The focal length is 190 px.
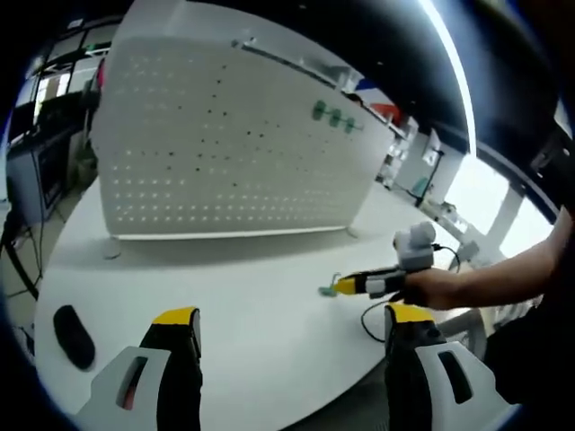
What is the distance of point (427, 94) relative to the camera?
8.032ft

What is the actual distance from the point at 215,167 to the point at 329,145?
0.25 m

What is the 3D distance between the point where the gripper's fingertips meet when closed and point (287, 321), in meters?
0.20

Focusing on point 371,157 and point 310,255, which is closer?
point 310,255

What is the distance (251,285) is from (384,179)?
4.47 m

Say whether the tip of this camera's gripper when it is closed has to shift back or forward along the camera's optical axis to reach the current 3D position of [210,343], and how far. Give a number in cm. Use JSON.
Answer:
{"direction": "forward", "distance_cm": 8.1}

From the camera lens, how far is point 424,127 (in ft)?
12.79

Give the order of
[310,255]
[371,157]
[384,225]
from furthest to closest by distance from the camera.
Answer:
1. [384,225]
2. [371,157]
3. [310,255]

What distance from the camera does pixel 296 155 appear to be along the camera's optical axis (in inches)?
15.05

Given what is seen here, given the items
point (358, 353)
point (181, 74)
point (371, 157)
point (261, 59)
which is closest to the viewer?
point (181, 74)

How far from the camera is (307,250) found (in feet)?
1.55

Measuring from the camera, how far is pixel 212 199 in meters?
0.34

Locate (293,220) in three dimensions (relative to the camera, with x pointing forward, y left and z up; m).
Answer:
(0.495, -0.007, -0.003)

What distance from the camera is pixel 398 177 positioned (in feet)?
14.96

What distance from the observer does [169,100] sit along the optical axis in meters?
0.20

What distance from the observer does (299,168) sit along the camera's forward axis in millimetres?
406

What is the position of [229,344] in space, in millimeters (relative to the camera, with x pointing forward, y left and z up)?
(216, 85, -175)

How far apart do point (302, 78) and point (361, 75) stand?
3.80 m

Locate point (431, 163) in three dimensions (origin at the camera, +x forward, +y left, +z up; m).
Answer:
(1.767, -1.700, 0.668)

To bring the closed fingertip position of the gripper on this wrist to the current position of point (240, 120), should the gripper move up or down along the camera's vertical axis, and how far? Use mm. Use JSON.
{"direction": "up", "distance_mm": 216}

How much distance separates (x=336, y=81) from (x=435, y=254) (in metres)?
2.80

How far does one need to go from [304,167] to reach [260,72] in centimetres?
22.5

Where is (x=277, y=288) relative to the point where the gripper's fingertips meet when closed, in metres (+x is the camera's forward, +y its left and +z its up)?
(0.214, 0.022, -0.078)

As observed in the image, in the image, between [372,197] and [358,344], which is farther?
[372,197]

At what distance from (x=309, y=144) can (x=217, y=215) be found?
24.3 centimetres

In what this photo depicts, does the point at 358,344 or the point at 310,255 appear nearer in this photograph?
the point at 358,344
